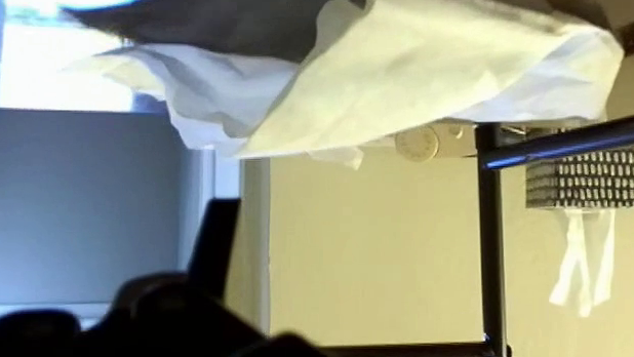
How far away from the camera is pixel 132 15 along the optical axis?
0.844 feet

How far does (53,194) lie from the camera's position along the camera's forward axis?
2257 millimetres

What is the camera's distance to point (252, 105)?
28.3 cm

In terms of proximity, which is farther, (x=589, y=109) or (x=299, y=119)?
(x=589, y=109)

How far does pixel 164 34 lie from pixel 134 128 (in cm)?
213.1

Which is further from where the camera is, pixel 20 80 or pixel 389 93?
pixel 20 80

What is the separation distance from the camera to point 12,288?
2190mm

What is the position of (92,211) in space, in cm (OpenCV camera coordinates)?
(-67.9, 9.9, 228.4)

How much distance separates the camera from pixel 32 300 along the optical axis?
2202mm

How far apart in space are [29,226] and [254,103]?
2.117 m

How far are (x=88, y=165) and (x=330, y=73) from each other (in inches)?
86.09

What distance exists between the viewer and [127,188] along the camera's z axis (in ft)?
7.616

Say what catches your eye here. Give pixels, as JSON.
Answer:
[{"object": "patterned tissue box", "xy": [585, 180]}]

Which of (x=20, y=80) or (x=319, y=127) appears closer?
(x=319, y=127)

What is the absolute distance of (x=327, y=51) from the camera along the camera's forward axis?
0.707 ft

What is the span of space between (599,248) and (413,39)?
91.5 centimetres

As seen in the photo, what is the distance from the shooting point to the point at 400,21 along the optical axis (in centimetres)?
21.1

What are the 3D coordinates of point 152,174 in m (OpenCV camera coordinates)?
(-0.514, -0.013, 2.346)
